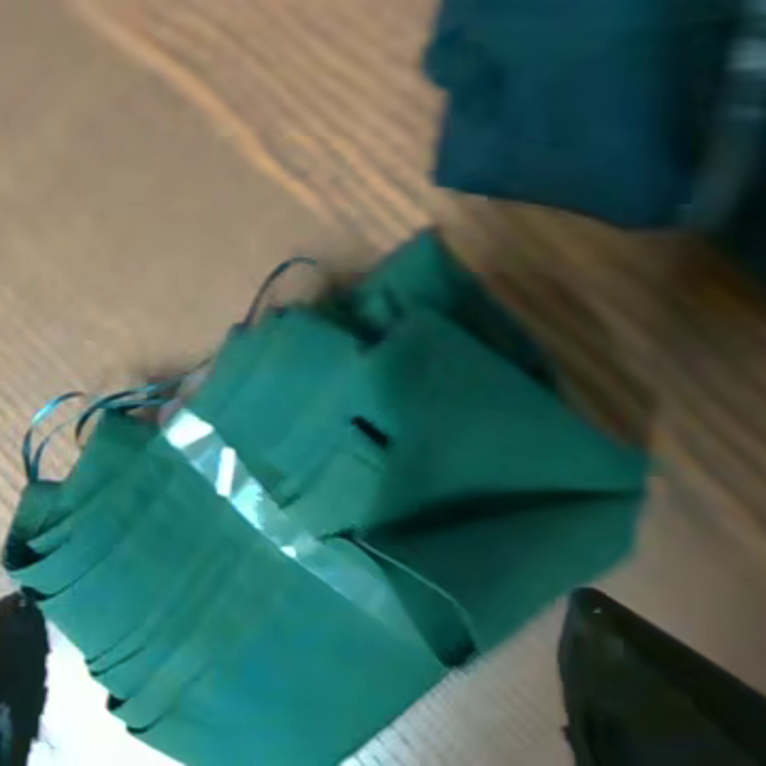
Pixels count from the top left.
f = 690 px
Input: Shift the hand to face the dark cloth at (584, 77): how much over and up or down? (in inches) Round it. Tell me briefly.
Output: 4 inches right and 3 inches up, then it's aligned.
